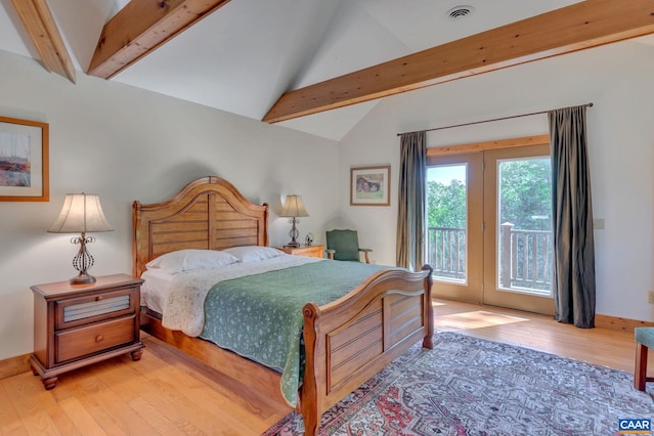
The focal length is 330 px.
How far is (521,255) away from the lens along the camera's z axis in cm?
426

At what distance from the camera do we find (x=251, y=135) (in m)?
4.44

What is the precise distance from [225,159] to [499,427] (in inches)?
146

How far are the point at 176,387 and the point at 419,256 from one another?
3.52 m

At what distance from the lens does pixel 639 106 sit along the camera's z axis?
343cm

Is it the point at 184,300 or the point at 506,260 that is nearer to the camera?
the point at 184,300

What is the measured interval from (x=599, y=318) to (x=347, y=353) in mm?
3244

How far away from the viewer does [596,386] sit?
243cm

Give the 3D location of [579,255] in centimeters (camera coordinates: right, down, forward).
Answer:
(275, 41, 364)

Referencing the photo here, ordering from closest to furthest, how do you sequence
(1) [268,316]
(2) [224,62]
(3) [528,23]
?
(1) [268,316] → (3) [528,23] → (2) [224,62]

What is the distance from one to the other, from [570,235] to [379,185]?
2.62 m

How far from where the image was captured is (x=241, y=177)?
4333 mm

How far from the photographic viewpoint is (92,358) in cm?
259

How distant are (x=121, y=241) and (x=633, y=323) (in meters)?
5.24

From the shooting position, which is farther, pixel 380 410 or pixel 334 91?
pixel 334 91

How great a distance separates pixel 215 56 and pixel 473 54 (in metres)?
2.42

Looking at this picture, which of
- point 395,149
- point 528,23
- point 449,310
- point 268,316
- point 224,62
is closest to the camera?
point 268,316

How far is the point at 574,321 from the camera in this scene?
367 cm

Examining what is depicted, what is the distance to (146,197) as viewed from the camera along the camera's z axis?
340 centimetres

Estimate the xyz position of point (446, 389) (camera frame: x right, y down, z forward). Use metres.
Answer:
(0.86, 1.24, 2.42)

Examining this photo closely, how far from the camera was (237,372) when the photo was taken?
2241mm

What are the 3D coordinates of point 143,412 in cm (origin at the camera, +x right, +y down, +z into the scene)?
(-117, 124, 213)

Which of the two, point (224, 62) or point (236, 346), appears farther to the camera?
point (224, 62)
